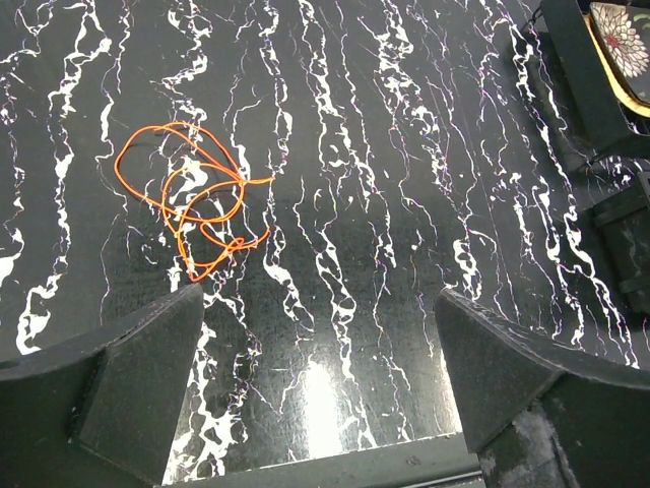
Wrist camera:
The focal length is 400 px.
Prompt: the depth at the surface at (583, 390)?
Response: Approximately 0.068 meters.

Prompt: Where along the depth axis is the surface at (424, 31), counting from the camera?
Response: Approximately 0.579 meters.

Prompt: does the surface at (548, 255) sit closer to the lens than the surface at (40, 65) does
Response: No.

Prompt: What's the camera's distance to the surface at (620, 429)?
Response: Approximately 0.060 meters.

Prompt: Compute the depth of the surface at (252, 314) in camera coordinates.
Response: Approximately 0.385 meters.

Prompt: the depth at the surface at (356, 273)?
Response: Approximately 0.423 meters.

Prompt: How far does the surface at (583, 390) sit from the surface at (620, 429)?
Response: Approximately 0.009 meters.

